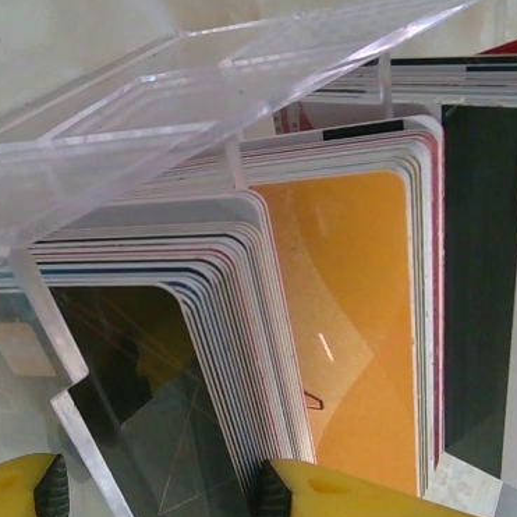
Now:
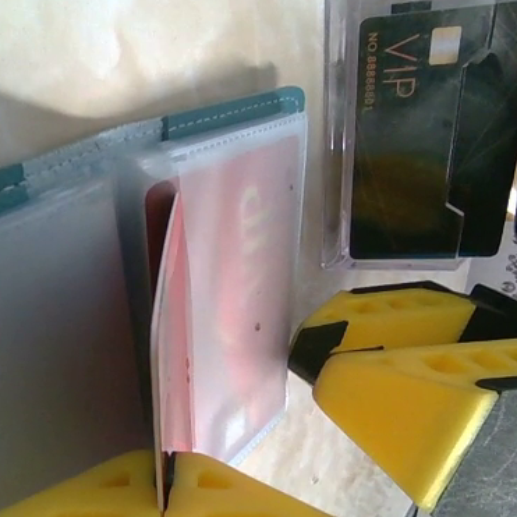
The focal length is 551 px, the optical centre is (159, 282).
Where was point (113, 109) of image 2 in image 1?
out of view
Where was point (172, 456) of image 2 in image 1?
on the gripper
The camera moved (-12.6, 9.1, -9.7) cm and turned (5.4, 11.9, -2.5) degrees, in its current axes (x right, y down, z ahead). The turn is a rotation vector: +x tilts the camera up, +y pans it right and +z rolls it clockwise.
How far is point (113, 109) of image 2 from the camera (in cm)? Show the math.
Match in image 1: out of view, so can't triangulate
Depth by eye ≈ 10.6 cm
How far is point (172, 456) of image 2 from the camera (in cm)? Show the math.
Match in image 1: it moves with the camera, so can't triangulate
Depth by eye ≈ 8.7 cm
